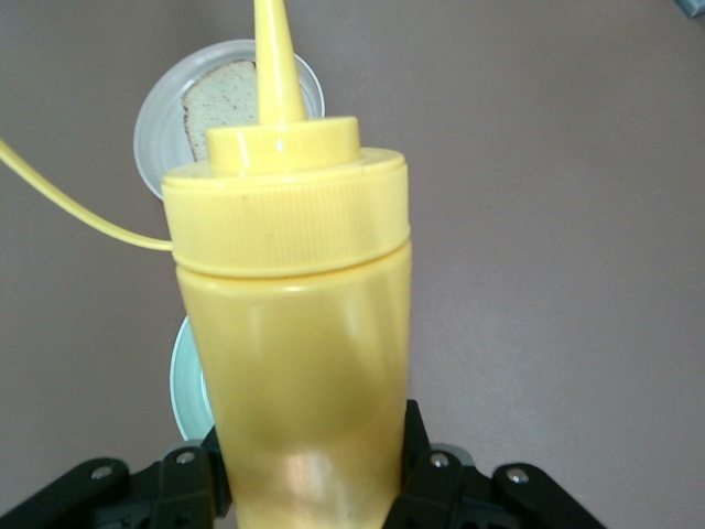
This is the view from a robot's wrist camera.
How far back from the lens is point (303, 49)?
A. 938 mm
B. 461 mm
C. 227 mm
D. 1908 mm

B.

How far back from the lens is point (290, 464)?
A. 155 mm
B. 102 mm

B.

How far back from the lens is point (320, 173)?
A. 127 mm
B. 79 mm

B.

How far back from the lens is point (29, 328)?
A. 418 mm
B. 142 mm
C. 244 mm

A.

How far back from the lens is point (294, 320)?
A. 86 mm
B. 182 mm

A.

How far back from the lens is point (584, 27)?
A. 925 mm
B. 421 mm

B.

